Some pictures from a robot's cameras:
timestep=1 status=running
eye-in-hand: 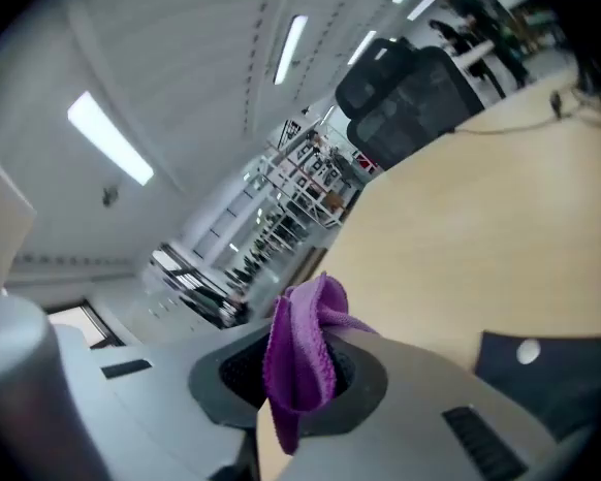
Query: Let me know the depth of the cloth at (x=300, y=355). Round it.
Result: 3 inches
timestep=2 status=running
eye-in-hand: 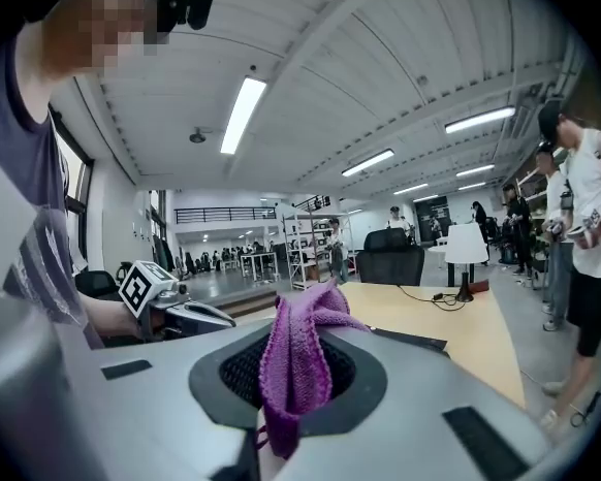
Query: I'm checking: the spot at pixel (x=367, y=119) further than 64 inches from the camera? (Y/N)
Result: Y
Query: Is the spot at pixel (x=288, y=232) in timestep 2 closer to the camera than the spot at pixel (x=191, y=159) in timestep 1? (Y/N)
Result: N
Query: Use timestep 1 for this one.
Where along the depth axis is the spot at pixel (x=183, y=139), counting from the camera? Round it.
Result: 69 inches
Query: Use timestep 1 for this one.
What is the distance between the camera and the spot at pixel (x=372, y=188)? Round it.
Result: 23 inches
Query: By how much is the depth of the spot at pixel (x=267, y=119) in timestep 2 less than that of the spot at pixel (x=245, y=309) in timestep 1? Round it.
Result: 69 inches
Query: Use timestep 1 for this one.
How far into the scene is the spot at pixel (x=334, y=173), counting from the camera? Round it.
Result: 129 inches
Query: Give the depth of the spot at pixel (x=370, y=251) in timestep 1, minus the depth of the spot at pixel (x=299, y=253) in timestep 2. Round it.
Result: -133 inches
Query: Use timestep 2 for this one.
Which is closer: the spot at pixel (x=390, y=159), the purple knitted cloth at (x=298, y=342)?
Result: the purple knitted cloth at (x=298, y=342)
